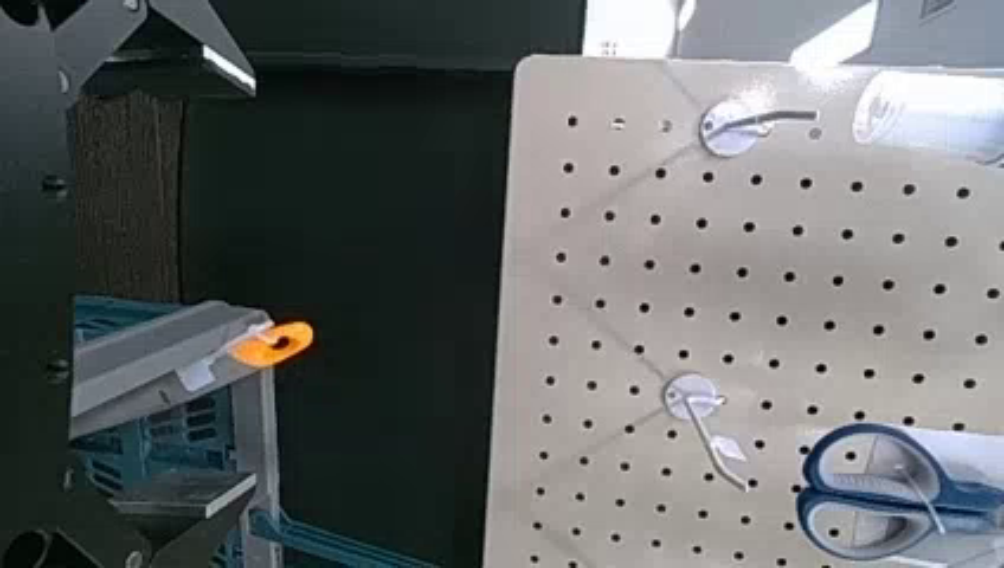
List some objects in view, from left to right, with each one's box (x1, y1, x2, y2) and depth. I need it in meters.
- blue plastic crate: [71, 296, 244, 568]; 0.297 m
- white pegboard: [485, 57, 1004, 568]; 0.322 m
- metal pegboard hook: [663, 374, 748, 492]; 0.345 m
- metal pegboard hook: [701, 99, 819, 156]; 0.312 m
- blue scissors: [798, 424, 1004, 561]; 0.250 m

